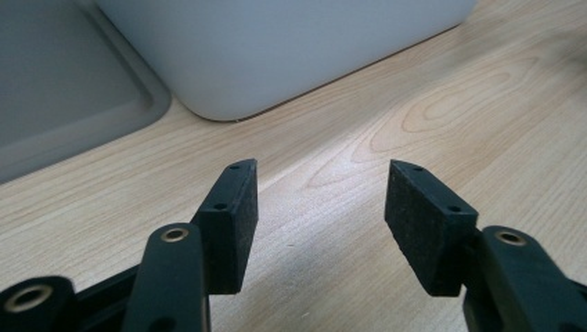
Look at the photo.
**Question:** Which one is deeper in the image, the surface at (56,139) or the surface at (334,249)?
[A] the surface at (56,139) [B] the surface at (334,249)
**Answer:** A

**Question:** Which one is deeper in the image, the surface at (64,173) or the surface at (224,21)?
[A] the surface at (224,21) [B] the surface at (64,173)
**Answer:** B

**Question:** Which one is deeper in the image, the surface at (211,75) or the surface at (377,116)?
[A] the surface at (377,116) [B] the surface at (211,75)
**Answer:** A

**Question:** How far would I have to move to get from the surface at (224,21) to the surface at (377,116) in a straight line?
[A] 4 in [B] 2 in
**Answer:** A

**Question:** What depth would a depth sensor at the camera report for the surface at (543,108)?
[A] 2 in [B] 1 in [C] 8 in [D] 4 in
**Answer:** C

